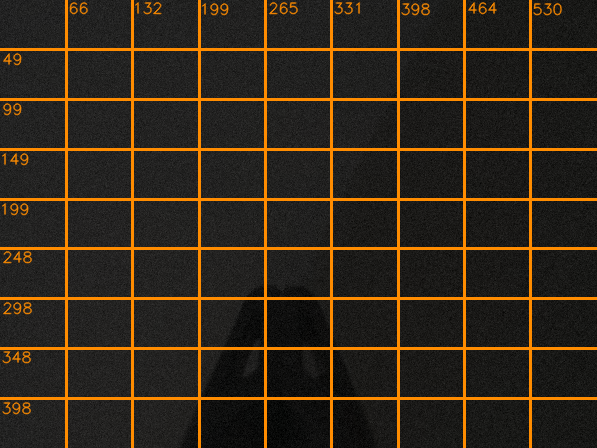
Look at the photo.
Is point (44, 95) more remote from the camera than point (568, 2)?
Yes

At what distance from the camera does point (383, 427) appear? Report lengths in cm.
27.1cm

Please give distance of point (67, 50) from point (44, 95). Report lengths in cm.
4.4cm

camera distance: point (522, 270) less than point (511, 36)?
Yes

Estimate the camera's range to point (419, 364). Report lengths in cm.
25.6cm

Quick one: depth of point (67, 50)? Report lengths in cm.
46.9cm

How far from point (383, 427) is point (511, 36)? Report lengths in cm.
18.8cm

